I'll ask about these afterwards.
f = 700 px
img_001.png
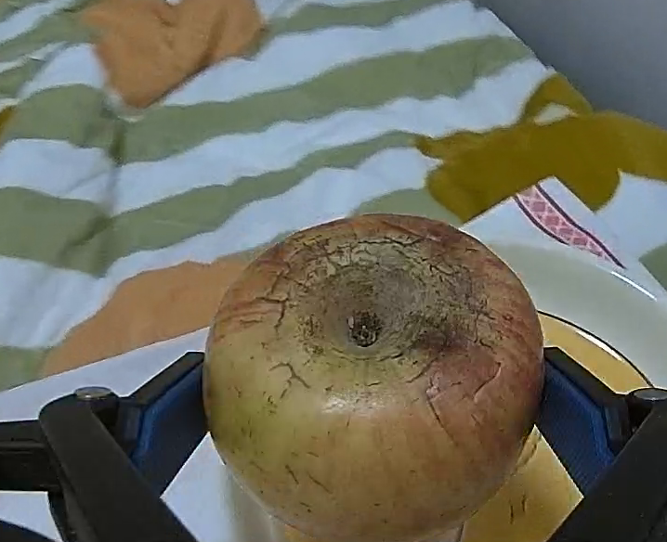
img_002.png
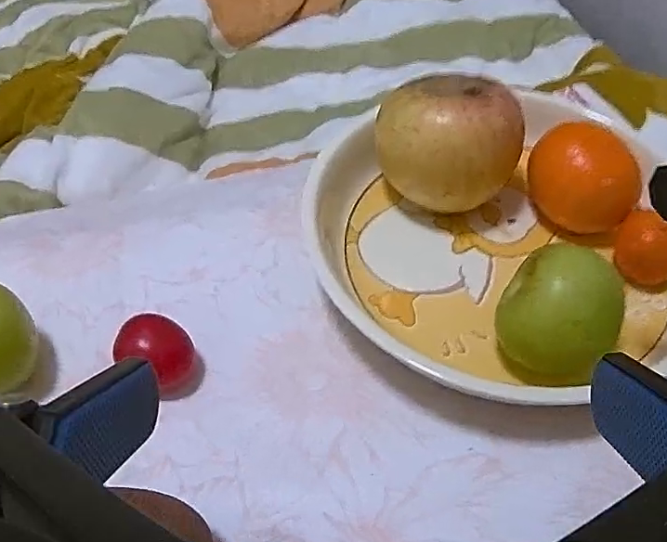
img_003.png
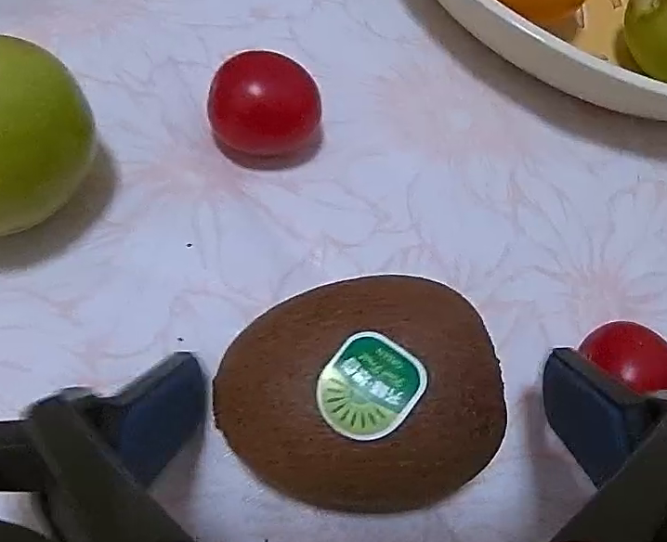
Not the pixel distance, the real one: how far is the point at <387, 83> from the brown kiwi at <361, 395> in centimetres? Roughly 13.1 centimetres
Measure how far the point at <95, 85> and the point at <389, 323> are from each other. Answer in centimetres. Roughly 13.2 centimetres
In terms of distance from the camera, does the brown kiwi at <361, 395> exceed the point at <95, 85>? No
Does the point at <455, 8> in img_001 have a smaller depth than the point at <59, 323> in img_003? No
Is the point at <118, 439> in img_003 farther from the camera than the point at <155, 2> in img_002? No
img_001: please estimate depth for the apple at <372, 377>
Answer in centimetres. Roughly 11.9 centimetres
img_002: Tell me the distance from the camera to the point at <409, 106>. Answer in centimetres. Roughly 31.3 centimetres
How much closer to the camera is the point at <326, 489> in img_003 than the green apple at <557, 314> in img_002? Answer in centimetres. 11.4 centimetres
